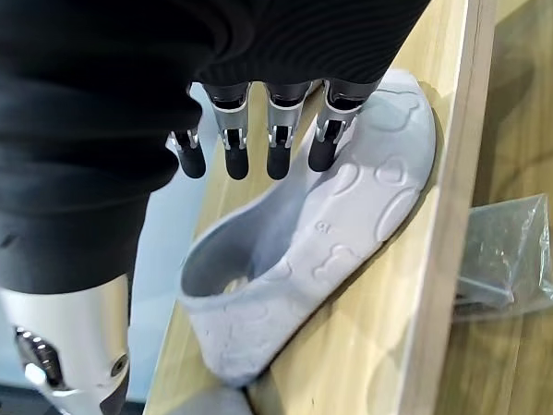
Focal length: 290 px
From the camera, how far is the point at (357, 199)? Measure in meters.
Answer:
Looks like 0.141 m.
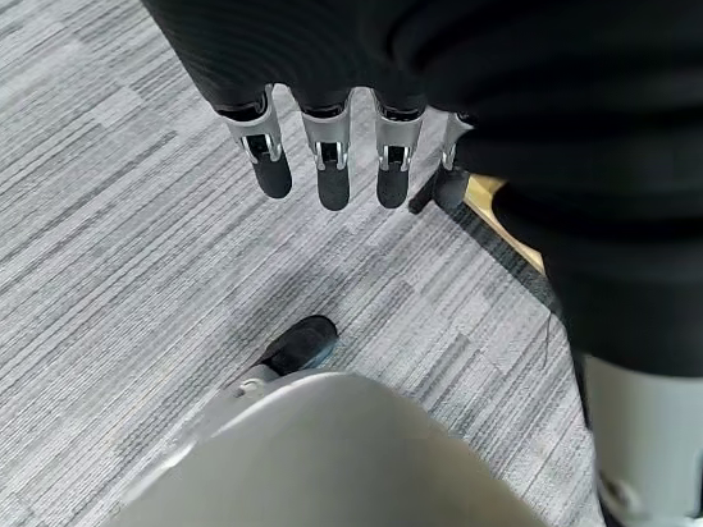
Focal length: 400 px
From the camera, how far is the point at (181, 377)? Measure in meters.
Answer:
Looks like 0.491 m.
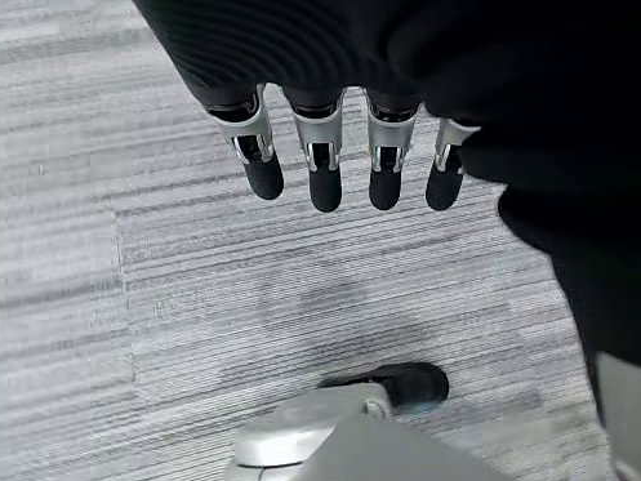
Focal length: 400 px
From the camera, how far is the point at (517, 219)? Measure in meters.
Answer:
Looks like 0.070 m.
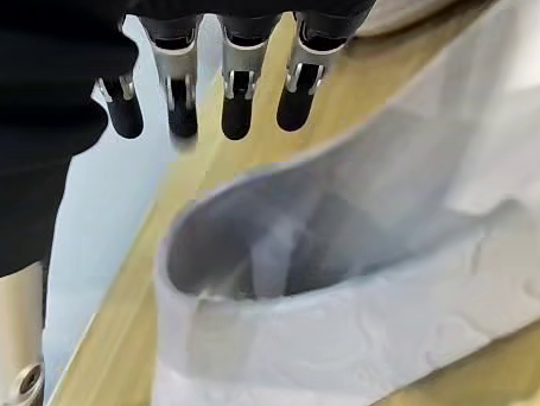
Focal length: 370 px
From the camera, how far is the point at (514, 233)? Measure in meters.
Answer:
Looks like 0.138 m.
